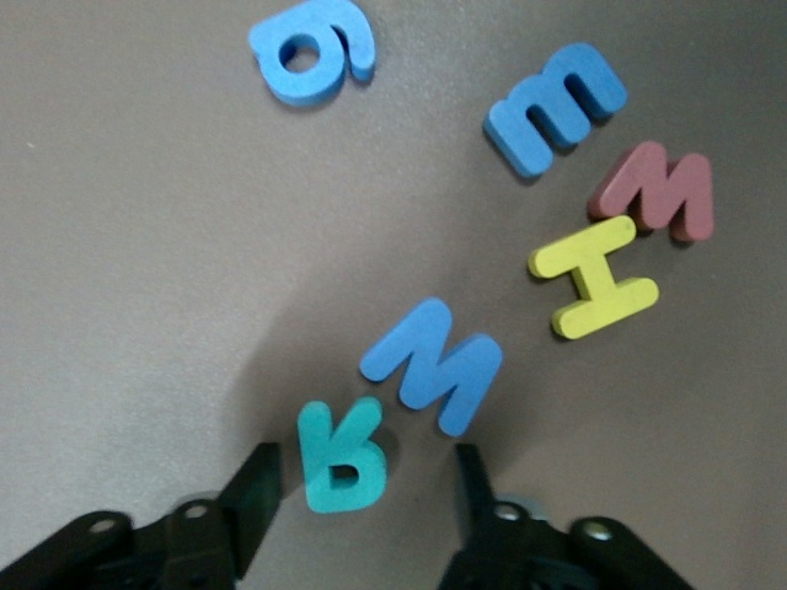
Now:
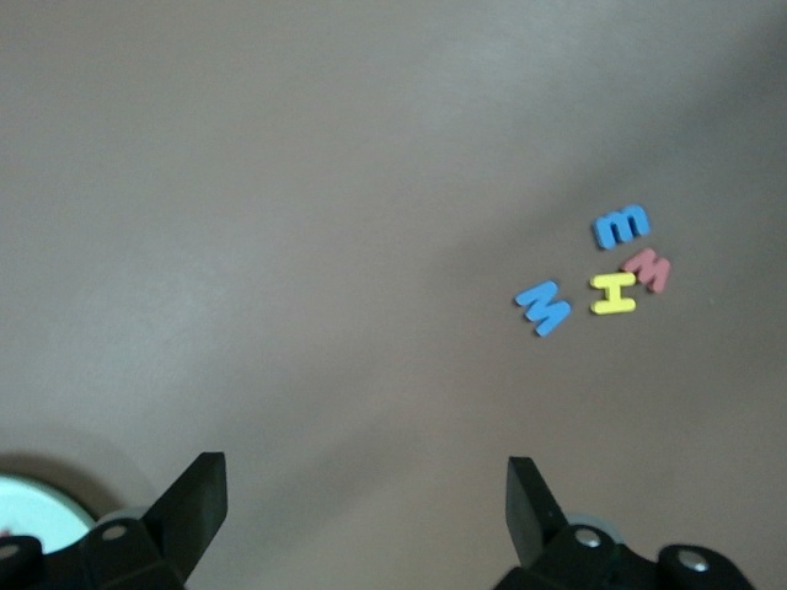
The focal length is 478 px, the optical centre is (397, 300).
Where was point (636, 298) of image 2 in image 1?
[652, 271]
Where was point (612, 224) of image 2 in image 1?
[531, 109]
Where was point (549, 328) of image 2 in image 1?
[467, 412]
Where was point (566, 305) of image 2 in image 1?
[488, 344]
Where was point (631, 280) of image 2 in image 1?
[627, 233]
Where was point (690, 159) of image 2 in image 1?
out of view
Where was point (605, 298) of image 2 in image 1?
[579, 294]
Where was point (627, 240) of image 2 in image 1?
[582, 138]
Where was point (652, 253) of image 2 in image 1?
[658, 151]
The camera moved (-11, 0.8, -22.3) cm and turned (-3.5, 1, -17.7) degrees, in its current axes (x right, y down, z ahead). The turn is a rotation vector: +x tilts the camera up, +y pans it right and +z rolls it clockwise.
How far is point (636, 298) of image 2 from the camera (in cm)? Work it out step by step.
Match in image 1: (652, 271)
Lens distortion: small
Without the rotation = (652, 271) rotated by (3.5, -1, 17.7) degrees = (643, 320)
Shift in y = 320 − 298 = 22 px
Pixels from centre = 320 − 300 = 20 px
Depth = (focal length × move down − pixels from centre × move ahead) / shift = (478 × 0.8 − 20 × (-22.3)) / 22 = (382.4 − (-446)) / 22 = 828.4 / 22 = 37.7 cm
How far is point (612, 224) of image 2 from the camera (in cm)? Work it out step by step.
Match in image 1: (531, 109)
Lens distortion: small
Without the rotation = (531, 109) rotated by (3.5, -1, 17.7) degrees = (582, 126)
Shift in y = 126 − 224 = -98 px
Pixels from centre = 126 − 300 = -174 px
Depth = (focal length × move down − pixels from centre × move ahead) / shift = (478 × 0.8 − (-174) × (-22.3)) / (-98) = (382.4 − 3880.2) / (-98) = -3497.8 / (-98) = 35.7 cm
